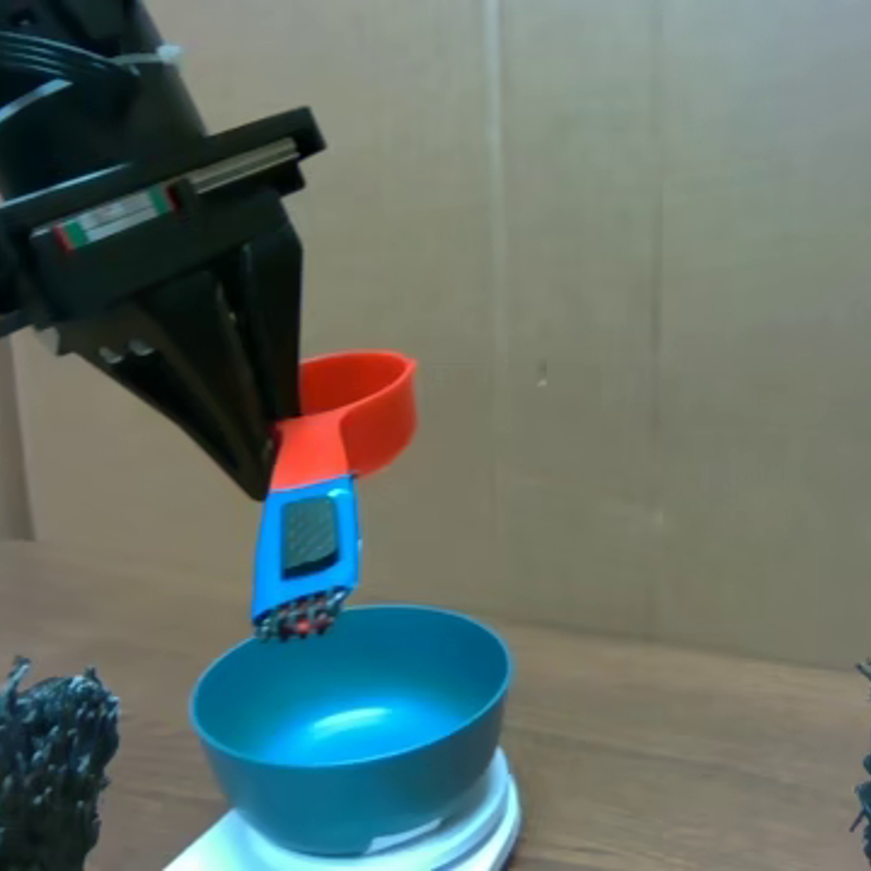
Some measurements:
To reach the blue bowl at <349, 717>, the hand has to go left.
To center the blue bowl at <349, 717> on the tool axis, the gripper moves 9.4 centimetres left and 28.6 centimetres down.
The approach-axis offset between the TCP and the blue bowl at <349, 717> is 29.0 centimetres.
